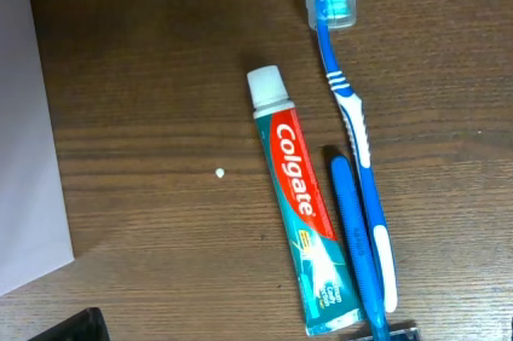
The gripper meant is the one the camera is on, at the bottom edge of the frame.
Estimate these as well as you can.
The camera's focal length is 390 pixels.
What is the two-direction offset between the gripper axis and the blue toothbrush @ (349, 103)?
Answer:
2.6 cm right and 2.7 cm up
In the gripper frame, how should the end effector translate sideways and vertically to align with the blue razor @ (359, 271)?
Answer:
3.4 cm right and 5.6 cm down
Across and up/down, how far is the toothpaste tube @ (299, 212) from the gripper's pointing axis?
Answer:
0.1 cm right and 2.4 cm down
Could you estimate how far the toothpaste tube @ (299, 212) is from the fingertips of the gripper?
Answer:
10.8 cm
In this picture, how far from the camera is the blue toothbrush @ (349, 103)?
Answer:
19.8 cm
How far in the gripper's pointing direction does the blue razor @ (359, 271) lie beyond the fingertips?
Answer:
9.8 cm
